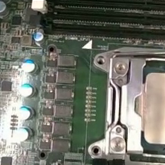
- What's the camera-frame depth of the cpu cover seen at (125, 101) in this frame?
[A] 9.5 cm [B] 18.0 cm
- B
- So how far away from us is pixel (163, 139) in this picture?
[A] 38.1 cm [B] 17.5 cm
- B
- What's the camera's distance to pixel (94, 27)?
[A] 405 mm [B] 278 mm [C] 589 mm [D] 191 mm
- D
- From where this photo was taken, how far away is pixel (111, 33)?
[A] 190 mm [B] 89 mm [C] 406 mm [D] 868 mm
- A
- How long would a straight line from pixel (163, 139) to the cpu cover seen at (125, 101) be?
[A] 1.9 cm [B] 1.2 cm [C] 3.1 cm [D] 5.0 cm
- C
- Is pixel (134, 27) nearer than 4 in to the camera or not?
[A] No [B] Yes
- A
